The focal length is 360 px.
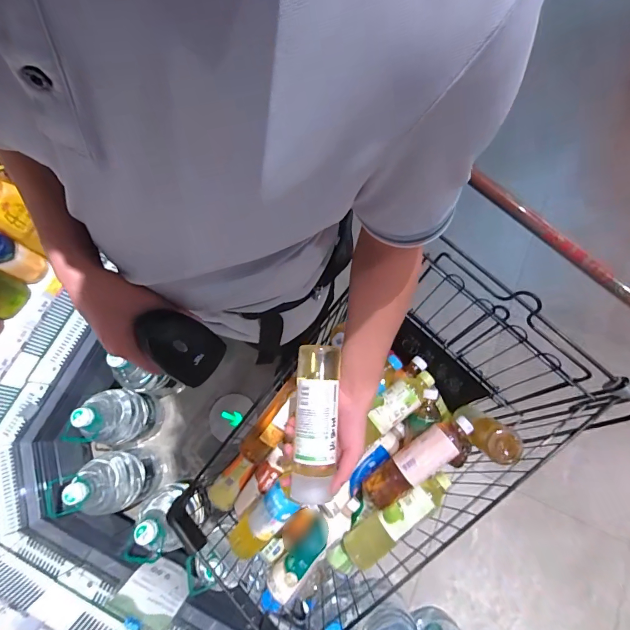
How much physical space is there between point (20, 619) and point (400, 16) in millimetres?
1343

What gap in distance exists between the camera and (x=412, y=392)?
66.6 centimetres

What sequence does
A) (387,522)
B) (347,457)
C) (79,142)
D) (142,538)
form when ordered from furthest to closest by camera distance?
(142,538), (387,522), (347,457), (79,142)

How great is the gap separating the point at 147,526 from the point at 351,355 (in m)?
0.810

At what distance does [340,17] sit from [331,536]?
741 millimetres

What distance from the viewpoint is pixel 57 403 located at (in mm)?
1087

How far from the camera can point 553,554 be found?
4.051 ft

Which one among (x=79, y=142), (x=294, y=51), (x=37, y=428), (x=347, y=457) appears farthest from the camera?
(x=37, y=428)

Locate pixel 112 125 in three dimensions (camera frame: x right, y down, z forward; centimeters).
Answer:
(-11.0, -10.3, 19.4)

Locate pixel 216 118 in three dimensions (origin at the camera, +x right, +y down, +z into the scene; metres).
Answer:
(-0.049, -0.097, 0.175)

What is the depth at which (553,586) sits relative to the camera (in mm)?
1202

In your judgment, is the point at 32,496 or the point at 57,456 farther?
the point at 57,456

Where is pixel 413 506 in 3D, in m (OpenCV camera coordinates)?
(0.173, 0.335, 0.623)

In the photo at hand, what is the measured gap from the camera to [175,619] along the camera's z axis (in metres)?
0.855

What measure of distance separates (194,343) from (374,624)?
1.110 meters

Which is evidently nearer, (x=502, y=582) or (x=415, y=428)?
(x=415, y=428)

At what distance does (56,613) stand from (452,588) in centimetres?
116.4

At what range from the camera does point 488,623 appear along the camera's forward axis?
1.165 metres

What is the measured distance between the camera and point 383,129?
167mm

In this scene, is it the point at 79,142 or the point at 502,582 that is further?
the point at 502,582

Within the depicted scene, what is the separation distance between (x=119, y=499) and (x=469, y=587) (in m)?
1.181

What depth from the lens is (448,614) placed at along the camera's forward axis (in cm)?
118.2

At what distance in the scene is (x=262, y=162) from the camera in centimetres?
19.0
